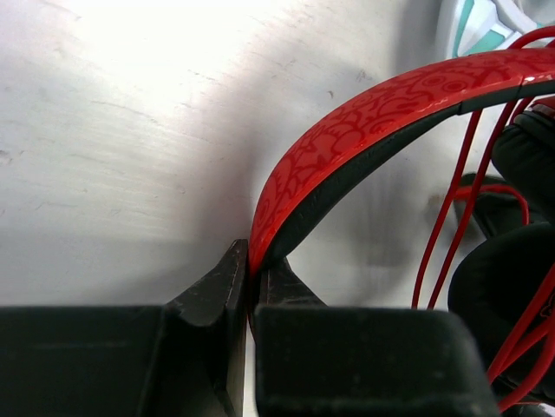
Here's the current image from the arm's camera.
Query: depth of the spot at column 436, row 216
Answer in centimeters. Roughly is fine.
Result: Somewhere near 23 centimeters.
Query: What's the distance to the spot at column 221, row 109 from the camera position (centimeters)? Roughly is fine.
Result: 13 centimeters, roughly.
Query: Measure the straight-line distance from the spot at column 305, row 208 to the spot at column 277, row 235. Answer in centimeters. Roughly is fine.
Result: I'd say 1 centimeter.
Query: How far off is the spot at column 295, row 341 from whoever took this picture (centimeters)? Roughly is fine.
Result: It's about 3 centimeters away.
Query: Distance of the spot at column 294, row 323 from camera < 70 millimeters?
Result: yes
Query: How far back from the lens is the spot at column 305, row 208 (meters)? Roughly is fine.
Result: Around 0.10 meters.
